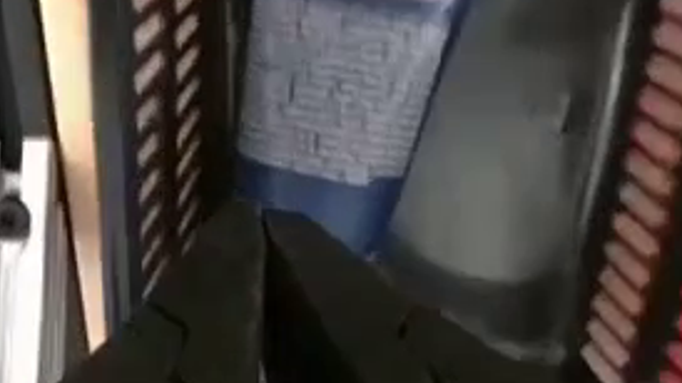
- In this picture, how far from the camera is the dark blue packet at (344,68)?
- 6.1 inches
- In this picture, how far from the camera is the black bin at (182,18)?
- 5.7 inches
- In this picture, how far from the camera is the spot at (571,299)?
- 7.9 inches
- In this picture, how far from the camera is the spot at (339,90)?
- 6.1 inches
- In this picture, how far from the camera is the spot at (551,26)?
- 6.7 inches
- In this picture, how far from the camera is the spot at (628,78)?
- 6.8 inches
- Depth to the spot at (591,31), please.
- 6.7 inches
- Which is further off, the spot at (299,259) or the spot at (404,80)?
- the spot at (404,80)
